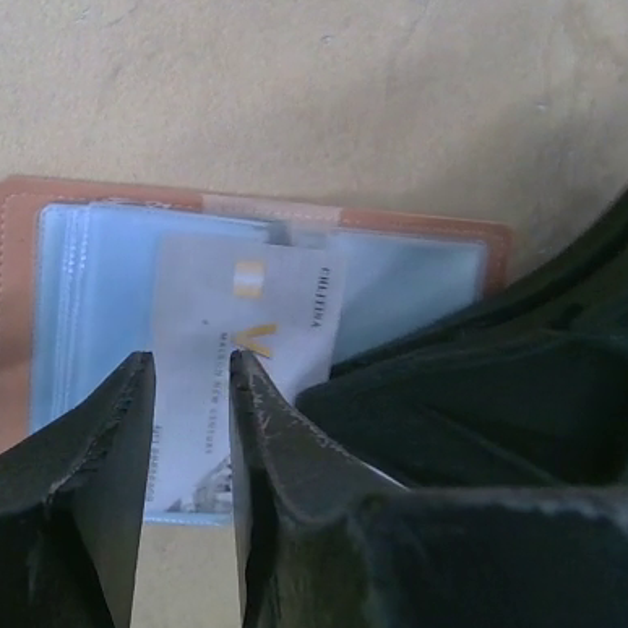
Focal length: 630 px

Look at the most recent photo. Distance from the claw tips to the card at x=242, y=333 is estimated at 38 millimetres.
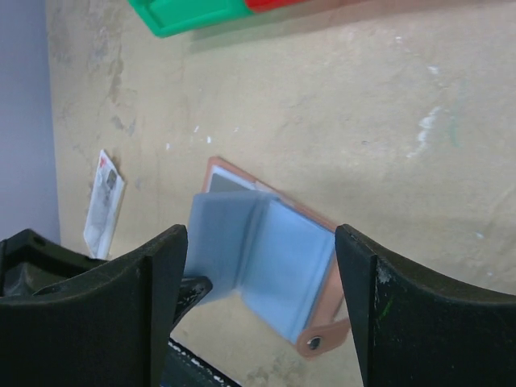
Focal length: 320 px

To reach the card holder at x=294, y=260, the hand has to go right.
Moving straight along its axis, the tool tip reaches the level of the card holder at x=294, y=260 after 26 millimetres.
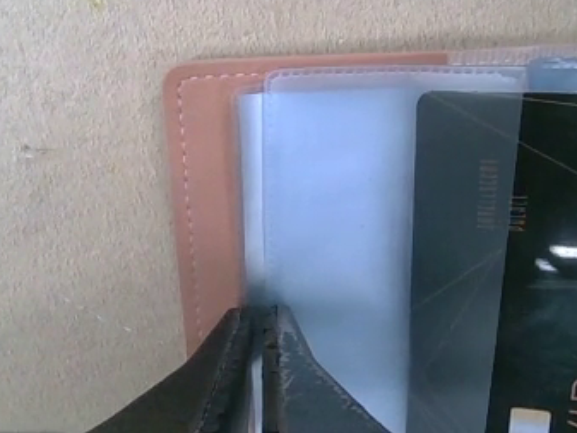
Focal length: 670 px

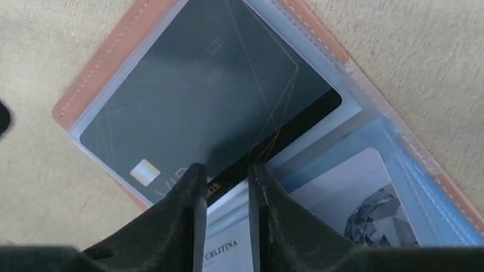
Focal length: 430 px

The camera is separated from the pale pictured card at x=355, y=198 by 125 millimetres.
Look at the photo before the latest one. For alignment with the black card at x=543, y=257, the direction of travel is right.
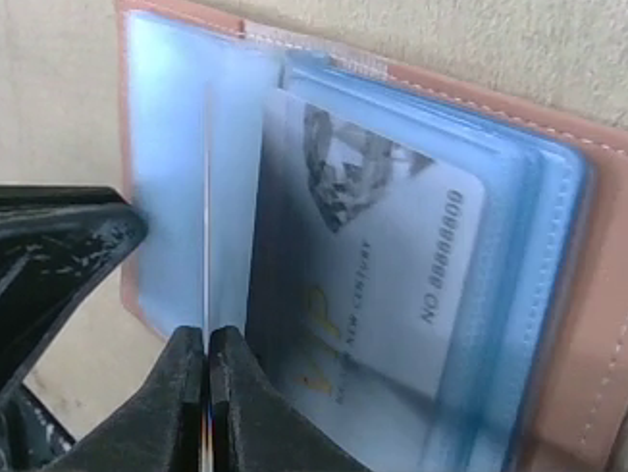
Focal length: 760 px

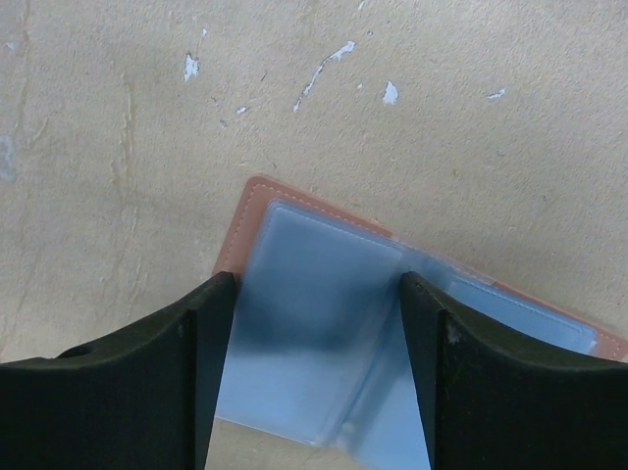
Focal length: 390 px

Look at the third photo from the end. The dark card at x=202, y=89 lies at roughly 143 millimetres from the camera.
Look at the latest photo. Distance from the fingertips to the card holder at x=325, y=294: 6 millimetres.
